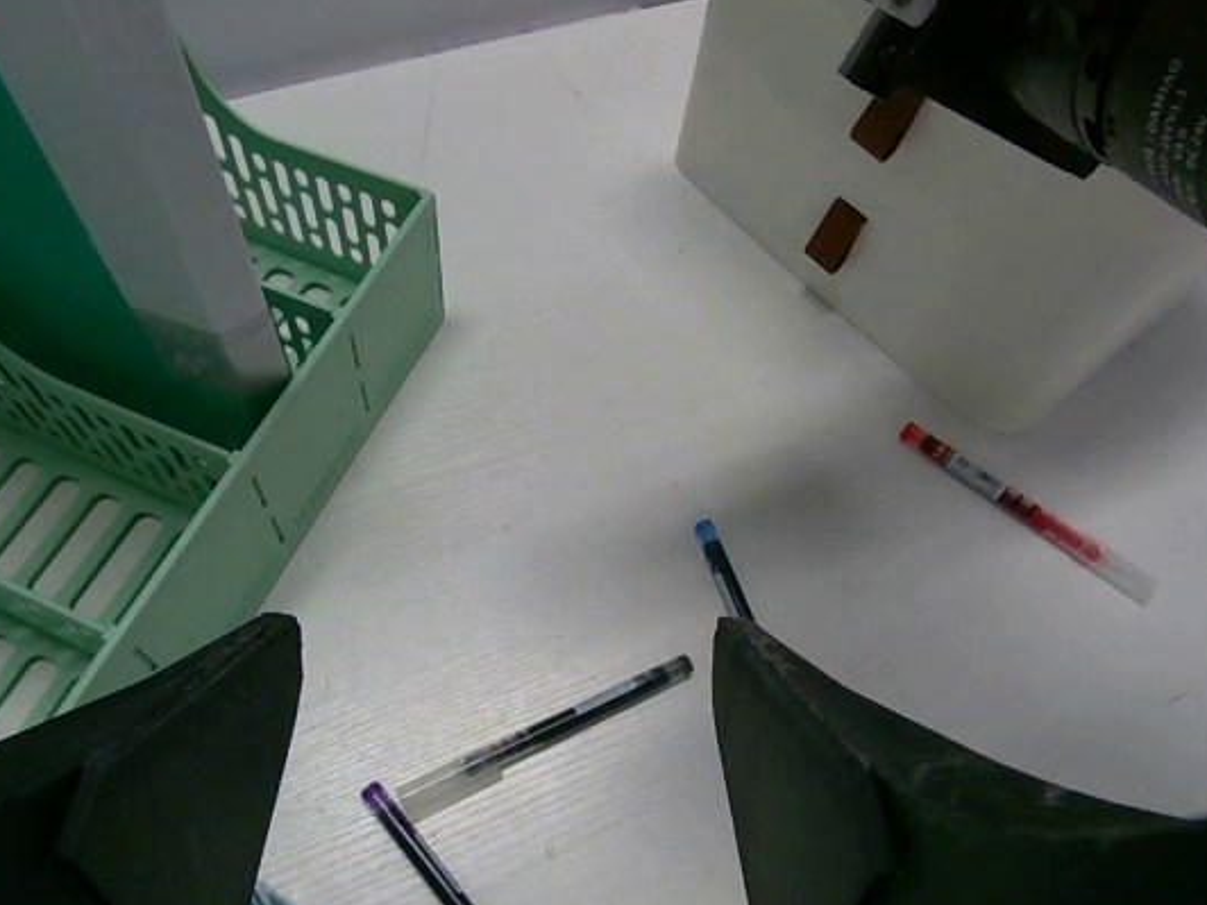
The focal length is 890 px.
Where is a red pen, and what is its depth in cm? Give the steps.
Location: (1013, 502)
Opposite edges: (903, 429), (1152, 595)
Size in pixels = √((1152 − 903)² + (595 − 429)²) = 299 px
Physical size ≈ 14.4 cm
Depth = focal length × physical size / size in pixels = 890 × 14.4 / 299 = 42.9 cm
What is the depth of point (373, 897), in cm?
36.0
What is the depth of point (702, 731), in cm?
39.6
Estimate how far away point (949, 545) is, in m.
0.441
